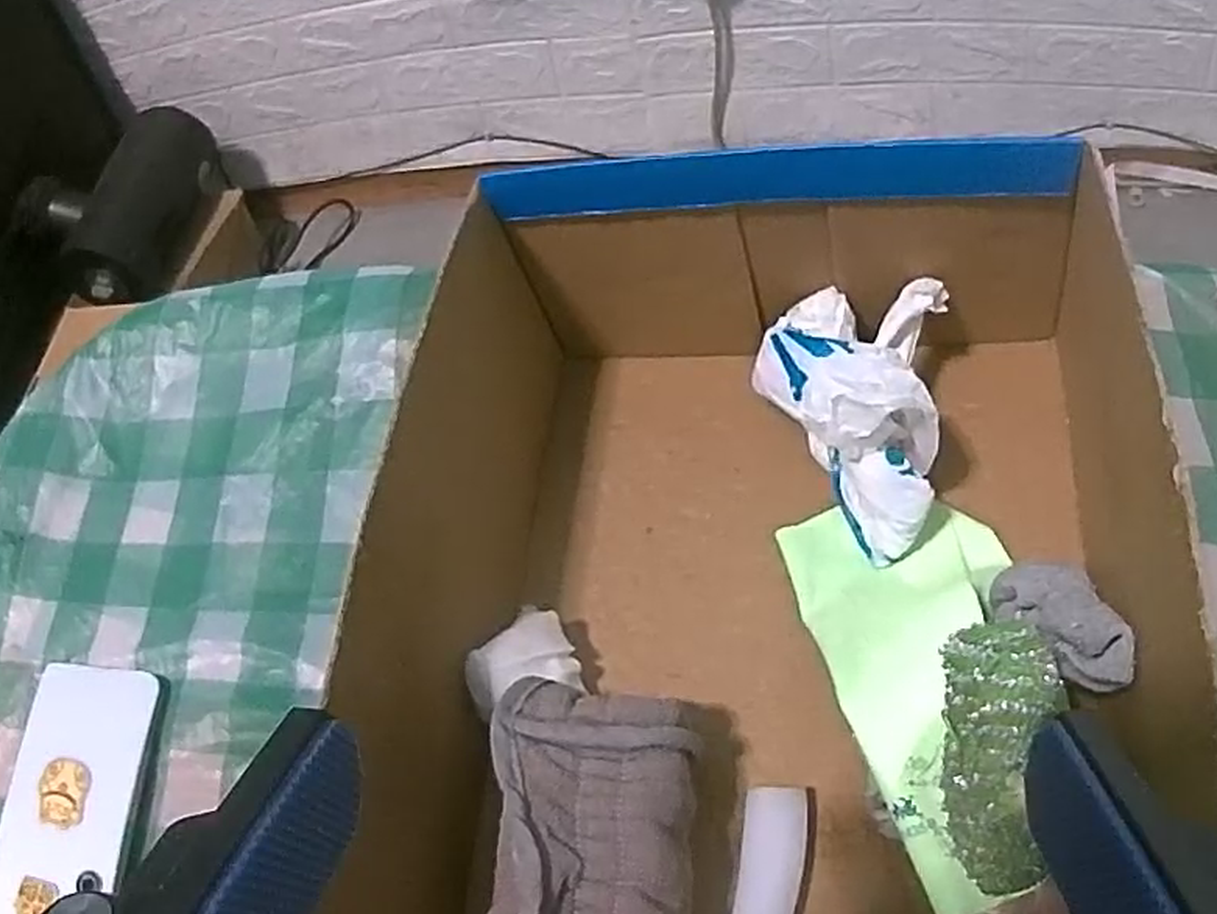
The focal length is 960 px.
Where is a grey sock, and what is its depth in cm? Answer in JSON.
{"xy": [1069, 623], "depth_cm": 27.3}
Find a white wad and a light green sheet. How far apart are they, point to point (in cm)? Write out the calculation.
White wad: at (532, 654), depth ≈ 32.3 cm
Light green sheet: at (882, 607), depth ≈ 32.3 cm
Gap in the image plane ≈ 12.2 cm
Depth gap = 32.3 - 32.3 = 0.0 cm
Total distance = sqrt(gap in the image plane^2 + depth gap^2) = sqrt(12.2^2 + 0.0^2) = 12.2 cm
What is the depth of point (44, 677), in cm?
37.2
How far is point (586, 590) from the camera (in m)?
0.366
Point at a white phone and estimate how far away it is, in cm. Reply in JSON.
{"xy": [72, 794], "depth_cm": 33.7}
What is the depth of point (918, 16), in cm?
82.5
